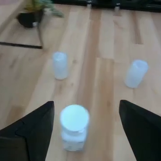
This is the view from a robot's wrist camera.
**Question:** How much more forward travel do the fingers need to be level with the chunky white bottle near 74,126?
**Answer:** 6.1 centimeters

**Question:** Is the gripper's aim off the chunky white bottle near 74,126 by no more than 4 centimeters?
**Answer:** no

